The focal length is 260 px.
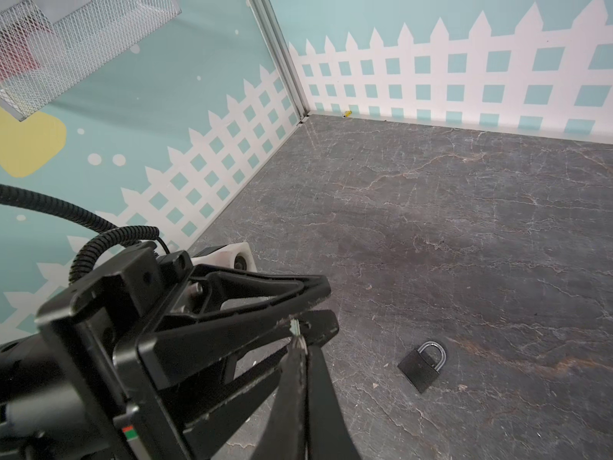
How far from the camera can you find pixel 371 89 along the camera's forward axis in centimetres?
58.0

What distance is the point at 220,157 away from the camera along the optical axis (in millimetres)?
644

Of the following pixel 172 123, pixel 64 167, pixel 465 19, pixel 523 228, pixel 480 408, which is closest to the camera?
pixel 480 408

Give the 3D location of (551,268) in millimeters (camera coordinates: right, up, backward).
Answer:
(282, -41, -297)

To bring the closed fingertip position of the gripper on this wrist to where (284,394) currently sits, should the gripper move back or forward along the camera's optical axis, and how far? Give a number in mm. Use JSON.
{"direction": "back", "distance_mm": 24}

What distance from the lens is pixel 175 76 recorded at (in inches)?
20.40

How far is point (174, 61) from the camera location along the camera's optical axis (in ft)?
1.671

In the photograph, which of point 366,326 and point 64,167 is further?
point 64,167

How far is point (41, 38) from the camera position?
29.4 cm

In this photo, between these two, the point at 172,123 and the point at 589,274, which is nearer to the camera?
the point at 589,274

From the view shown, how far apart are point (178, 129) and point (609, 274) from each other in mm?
710

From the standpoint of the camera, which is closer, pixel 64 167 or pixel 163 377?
pixel 163 377

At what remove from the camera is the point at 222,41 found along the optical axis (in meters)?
0.560

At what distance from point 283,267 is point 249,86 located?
17.89 inches

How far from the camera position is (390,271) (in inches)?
14.51

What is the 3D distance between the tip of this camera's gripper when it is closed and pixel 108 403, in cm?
7.3

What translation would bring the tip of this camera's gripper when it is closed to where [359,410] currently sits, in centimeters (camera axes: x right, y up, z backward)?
(6.0, -14.1, -19.8)

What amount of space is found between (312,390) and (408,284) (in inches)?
12.21

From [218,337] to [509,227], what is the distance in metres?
0.387

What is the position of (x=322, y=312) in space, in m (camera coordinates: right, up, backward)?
(0.008, -0.038, -0.131)

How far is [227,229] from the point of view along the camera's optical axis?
0.562 meters

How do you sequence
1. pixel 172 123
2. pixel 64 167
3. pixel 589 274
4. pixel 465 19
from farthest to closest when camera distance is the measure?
pixel 172 123, pixel 64 167, pixel 465 19, pixel 589 274

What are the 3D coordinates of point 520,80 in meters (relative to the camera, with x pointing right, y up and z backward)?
(0.337, 0.221, -0.396)

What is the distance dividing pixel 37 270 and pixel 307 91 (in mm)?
698

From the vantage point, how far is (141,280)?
0.118 meters

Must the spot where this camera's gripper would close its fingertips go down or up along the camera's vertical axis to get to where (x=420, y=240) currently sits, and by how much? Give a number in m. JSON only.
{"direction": "up", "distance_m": 0.033}

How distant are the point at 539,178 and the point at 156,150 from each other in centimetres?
67.6
